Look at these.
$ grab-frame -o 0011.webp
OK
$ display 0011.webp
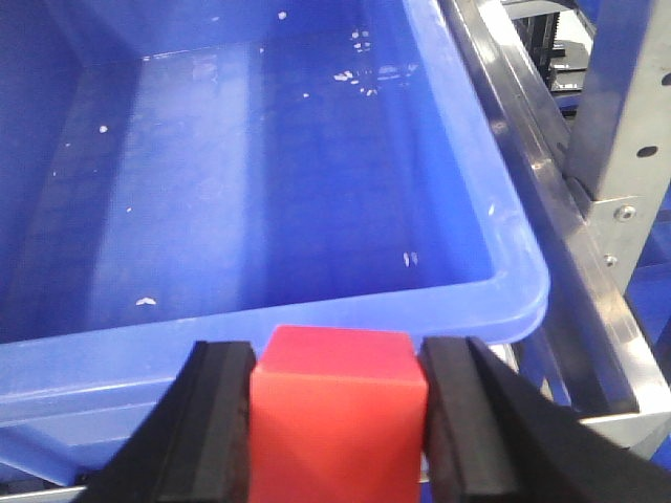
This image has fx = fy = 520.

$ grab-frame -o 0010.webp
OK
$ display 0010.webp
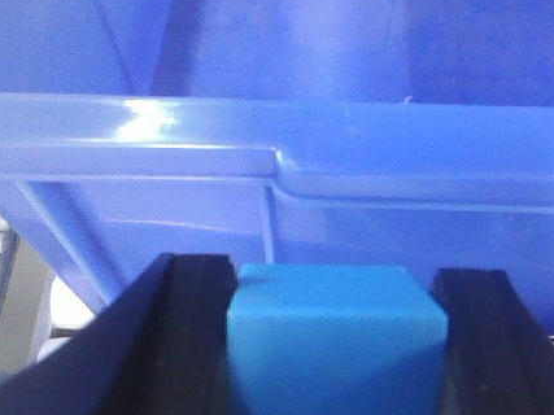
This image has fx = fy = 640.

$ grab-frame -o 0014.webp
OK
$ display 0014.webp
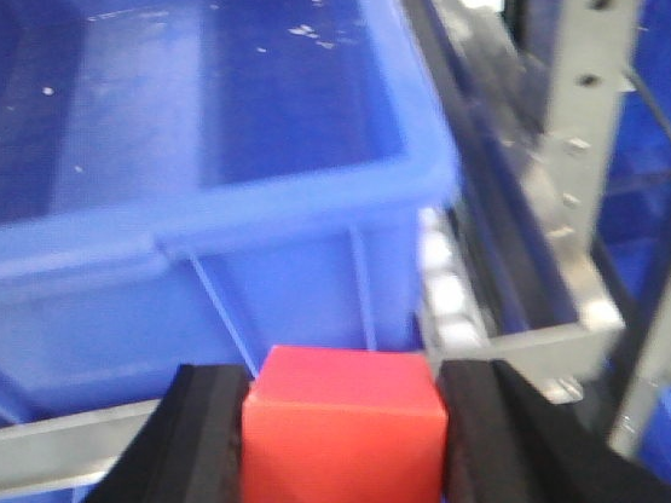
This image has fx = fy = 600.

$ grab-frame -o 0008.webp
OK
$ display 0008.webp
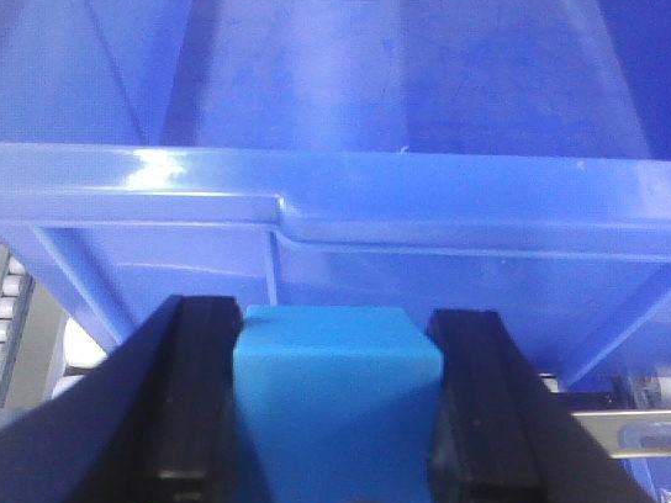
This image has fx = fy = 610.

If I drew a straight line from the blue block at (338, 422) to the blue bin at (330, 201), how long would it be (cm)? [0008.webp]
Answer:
7.3 centimeters
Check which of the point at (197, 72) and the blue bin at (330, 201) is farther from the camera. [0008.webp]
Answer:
the point at (197, 72)
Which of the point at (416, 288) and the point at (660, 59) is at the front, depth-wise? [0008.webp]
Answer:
the point at (416, 288)
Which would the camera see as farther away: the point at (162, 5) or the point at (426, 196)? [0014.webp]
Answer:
the point at (162, 5)
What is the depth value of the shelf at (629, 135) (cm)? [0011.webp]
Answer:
31.6 centimeters
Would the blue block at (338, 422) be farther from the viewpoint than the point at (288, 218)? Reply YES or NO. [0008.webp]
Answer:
NO
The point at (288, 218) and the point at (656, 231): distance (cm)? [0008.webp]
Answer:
9.6 centimeters
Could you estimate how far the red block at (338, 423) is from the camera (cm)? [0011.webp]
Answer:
9.7 centimeters
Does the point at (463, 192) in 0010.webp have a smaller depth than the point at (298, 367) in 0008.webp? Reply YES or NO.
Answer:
NO
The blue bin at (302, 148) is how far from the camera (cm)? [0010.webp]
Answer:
16.3 centimeters
